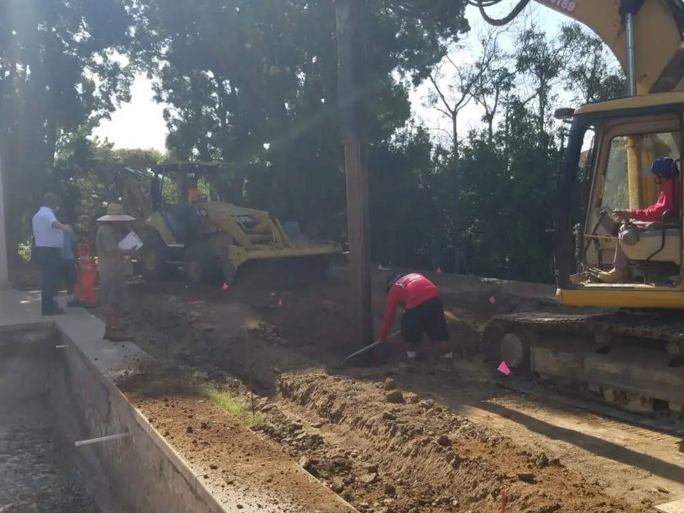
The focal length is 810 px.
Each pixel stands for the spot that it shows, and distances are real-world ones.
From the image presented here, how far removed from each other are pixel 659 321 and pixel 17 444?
6785mm

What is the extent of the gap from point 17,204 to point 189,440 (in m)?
19.9

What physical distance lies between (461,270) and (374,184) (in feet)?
10.5

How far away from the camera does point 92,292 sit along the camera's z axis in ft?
41.8

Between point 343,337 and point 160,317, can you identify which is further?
point 160,317

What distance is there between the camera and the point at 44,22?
928 inches

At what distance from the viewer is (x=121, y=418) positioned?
23.6ft

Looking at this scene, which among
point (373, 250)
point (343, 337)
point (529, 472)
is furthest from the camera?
point (373, 250)

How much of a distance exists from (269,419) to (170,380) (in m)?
1.19

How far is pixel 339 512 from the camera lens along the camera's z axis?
13.7 feet

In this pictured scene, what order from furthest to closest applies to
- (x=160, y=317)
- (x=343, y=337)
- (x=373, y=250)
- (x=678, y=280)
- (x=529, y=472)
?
(x=373, y=250) → (x=160, y=317) → (x=343, y=337) → (x=678, y=280) → (x=529, y=472)

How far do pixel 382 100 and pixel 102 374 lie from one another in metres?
14.0

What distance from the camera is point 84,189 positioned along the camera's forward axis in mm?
34375

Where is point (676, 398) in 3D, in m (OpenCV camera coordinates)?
(2.61, 1.11, 6.18)

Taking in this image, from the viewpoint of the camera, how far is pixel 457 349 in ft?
30.7

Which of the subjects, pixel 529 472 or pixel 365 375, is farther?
pixel 365 375

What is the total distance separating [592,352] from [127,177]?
13.9 metres

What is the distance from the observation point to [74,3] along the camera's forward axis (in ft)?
78.9

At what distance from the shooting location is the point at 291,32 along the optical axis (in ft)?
67.0

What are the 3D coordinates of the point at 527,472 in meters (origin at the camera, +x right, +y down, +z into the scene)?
(1.14, 1.33, 4.94)

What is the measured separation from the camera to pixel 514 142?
18588mm

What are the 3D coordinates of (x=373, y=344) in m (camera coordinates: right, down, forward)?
(0.34, 0.93, 8.62)

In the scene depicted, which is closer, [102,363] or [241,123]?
[102,363]
